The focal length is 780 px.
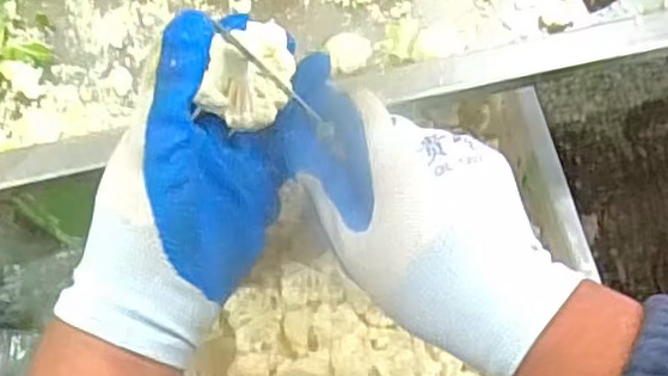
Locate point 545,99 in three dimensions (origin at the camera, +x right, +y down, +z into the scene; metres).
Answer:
(0.278, -0.116, 1.030)

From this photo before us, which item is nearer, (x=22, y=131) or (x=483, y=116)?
(x=22, y=131)

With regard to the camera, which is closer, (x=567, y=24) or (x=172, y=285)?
(x=172, y=285)

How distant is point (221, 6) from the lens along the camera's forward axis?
618mm

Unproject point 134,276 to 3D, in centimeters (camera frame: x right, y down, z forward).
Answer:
(-8.5, 3.8, 33.6)

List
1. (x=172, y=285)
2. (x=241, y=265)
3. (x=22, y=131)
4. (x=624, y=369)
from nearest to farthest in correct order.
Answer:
(x=624, y=369), (x=172, y=285), (x=241, y=265), (x=22, y=131)

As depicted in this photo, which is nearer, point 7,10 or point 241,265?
point 241,265

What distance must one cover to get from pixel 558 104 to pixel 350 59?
532 mm

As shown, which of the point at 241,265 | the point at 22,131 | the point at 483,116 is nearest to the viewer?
the point at 241,265

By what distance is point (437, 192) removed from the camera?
336 mm

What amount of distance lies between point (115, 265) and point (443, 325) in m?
0.143

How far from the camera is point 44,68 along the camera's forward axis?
603 mm

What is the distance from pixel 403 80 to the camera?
522mm

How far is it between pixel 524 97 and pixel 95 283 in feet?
1.558

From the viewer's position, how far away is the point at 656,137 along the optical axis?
100.9 centimetres

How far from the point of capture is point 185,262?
350 mm

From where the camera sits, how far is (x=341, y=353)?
0.662 m

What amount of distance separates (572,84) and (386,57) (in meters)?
0.537

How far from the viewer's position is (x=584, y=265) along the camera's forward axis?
0.635 metres

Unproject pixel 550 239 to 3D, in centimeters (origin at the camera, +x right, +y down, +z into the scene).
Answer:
(19.1, 4.5, 69.3)

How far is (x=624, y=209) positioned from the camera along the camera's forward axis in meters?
0.968

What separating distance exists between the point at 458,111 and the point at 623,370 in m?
0.515

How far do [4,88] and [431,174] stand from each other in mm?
393
